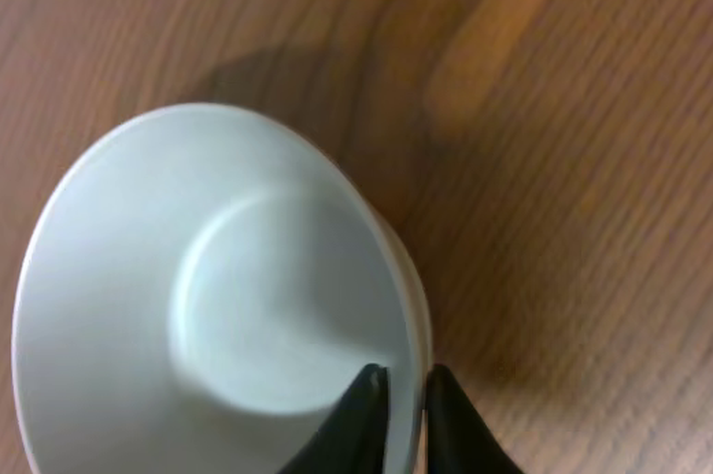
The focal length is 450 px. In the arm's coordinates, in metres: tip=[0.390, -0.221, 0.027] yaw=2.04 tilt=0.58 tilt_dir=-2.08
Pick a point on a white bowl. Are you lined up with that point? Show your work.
White bowl: at (221, 285)
Going straight down, the gripper lands at: (444, 363)
Offset right in the image ≈ -0.074 m
Offset up in the image ≈ 0.021 m
Image right, in the arm's axes = (cos(yaw), sin(yaw)) = (cos(2.04), sin(2.04)) = (-0.452, 0.892)
Image up, in the arm's axes = (-sin(yaw), cos(yaw)) = (-0.892, -0.452)
Move = offset right × image right + offset up × image up = -0.074 × (-0.452, 0.892) + 0.021 × (-0.892, -0.452) = (0.015, -0.075) m
Target = tip + move = (0.390, -0.221) + (0.015, -0.075) = (0.405, -0.296) m
Distance to move = √(0.015² + (-0.075)²) = 0.076 m
Lined up (within 0.02 m)? 0.076 ≥ 0.02, so no
